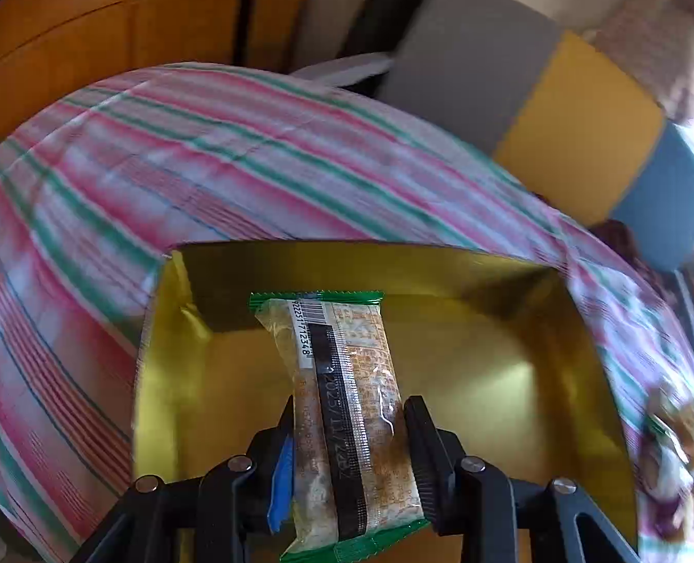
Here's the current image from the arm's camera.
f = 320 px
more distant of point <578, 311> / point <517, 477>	point <578, 311>
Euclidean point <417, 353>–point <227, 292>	12.6 cm
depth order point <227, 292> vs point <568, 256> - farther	point <568, 256>
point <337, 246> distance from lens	17.5 cm
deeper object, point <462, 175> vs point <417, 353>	point <462, 175>
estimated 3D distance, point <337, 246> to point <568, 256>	30.3 cm
